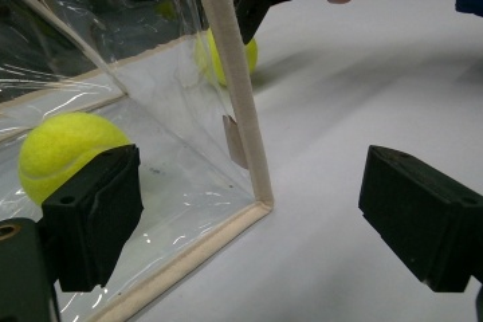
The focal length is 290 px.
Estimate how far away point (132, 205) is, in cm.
9.2
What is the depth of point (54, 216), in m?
0.067
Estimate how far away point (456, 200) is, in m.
0.068
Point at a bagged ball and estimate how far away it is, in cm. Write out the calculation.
Pixel: (67, 152)
Edges: (21, 178), (105, 119)
Apparent size = √((105 − 21)² + (178 − 119)²) = 103 px
Actual size ≈ 5.6 cm
Distance = focal length × actual size ÷ apparent size = 290 × 5.6 ÷ 103 = 15.8 cm
